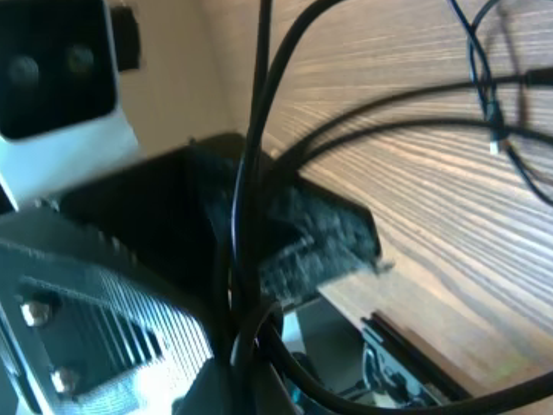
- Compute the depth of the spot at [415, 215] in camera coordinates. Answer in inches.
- roughly 16.1 in
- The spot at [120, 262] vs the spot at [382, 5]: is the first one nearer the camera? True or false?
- true
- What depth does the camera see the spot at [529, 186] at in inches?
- roughly 11.2 in
